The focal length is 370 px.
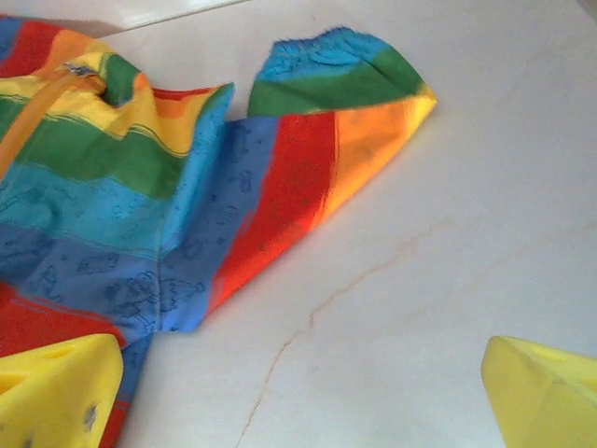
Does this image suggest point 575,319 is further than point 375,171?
No

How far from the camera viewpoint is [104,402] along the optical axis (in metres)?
0.088

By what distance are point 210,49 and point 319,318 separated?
338mm

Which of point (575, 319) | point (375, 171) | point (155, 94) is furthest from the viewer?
point (155, 94)

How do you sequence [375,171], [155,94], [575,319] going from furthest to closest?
[155,94]
[375,171]
[575,319]

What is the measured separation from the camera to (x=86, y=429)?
8.1cm

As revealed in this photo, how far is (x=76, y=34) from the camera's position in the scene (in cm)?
43.6

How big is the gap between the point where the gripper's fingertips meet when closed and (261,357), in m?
0.142

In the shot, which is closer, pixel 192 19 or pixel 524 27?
pixel 524 27

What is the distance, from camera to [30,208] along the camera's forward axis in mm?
311

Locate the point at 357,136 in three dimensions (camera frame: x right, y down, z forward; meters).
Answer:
(0.048, -0.069, 0.288)

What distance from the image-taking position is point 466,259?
0.232 m

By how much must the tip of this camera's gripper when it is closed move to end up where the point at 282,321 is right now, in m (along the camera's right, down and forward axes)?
(-0.011, 0.029, 0.141)

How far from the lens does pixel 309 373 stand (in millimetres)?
215

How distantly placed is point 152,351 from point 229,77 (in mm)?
278

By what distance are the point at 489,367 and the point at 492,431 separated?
0.125m

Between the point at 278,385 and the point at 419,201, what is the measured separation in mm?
155

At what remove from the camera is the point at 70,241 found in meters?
0.267

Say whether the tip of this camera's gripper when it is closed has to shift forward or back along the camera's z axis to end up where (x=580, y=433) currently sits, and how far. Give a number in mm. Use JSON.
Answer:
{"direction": "back", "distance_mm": 30}

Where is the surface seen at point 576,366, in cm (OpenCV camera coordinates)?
(5.7, 2.9, 7.4)

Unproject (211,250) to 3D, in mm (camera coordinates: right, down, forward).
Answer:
(-59, 18, 255)

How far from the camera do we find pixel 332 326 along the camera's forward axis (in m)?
0.227

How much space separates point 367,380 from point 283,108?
0.229 m

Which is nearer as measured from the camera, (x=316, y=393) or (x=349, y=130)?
(x=316, y=393)

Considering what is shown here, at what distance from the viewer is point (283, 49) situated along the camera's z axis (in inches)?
13.99

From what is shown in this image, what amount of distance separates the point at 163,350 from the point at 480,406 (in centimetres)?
19.1

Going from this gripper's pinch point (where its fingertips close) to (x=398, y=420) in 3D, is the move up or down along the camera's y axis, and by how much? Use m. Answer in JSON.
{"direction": "down", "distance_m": 0.071}
